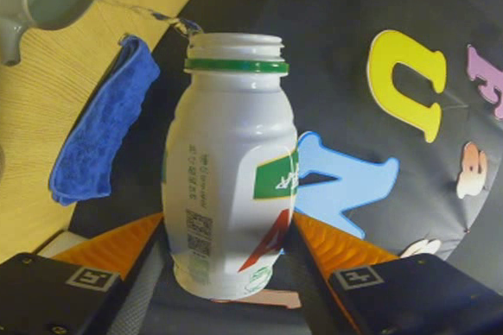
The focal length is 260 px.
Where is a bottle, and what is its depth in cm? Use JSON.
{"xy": [232, 155], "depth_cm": 9.0}
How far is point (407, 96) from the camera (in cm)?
49.6
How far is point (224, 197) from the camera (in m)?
0.095
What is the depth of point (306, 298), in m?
0.082
